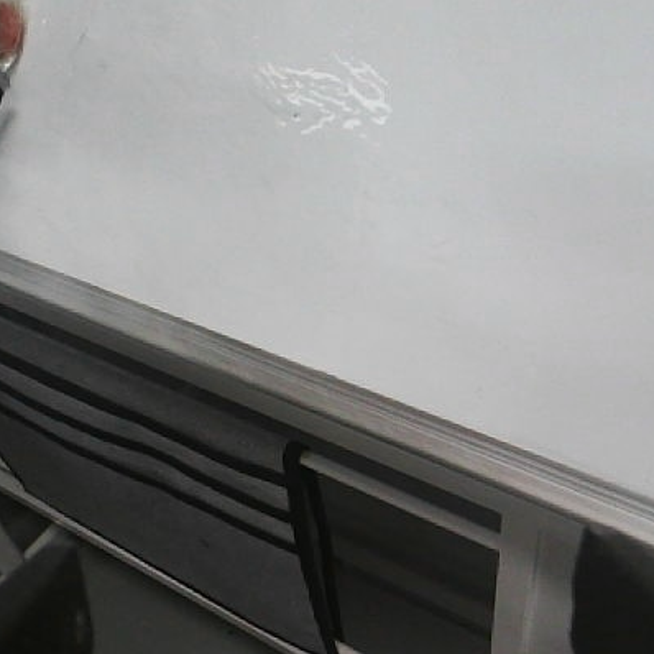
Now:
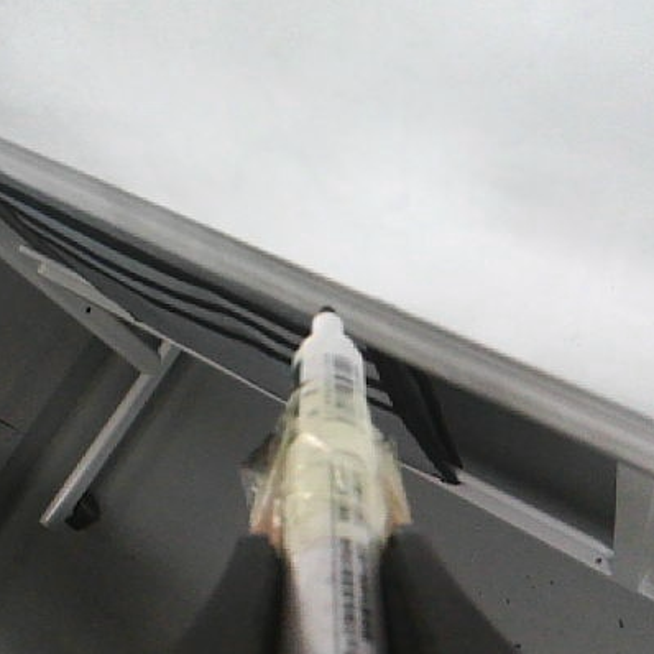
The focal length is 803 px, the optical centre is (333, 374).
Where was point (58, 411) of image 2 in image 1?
out of view
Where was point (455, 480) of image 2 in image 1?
out of view
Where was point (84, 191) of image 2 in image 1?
[62, 289]
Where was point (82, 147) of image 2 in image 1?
[71, 252]
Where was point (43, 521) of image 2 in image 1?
out of view
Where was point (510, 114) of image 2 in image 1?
[434, 220]
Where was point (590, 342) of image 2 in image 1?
[485, 396]
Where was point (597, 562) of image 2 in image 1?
out of view
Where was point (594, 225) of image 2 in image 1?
[490, 301]
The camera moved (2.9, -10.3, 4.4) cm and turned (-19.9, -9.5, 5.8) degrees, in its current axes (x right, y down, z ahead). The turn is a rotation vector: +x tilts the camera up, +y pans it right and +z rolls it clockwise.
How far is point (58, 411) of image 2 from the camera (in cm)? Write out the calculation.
Match in image 1: out of view, so can't triangulate
Depth: about 130.6 cm
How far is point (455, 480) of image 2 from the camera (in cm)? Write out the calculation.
Match in image 1: out of view, so can't triangulate
Depth: about 66.3 cm
